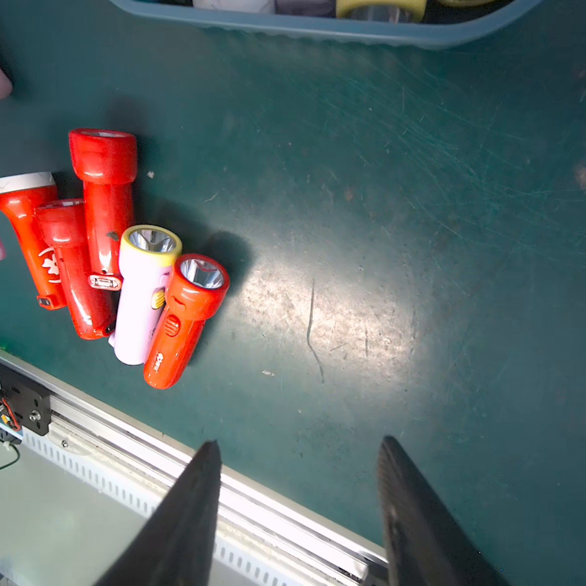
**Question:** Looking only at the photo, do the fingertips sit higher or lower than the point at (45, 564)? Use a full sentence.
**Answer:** The fingertips are higher in the photo.

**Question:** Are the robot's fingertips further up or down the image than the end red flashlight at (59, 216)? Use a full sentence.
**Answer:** The robot's fingertips are further down in the image.

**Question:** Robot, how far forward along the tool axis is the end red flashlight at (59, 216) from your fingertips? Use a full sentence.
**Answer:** In the gripper's forward direction, the gap from the tips to the end red flashlight at (59, 216) measures 19.7cm.

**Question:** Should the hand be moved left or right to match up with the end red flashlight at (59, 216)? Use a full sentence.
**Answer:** From the hand's current position, the end red flashlight at (59, 216) is to the left.

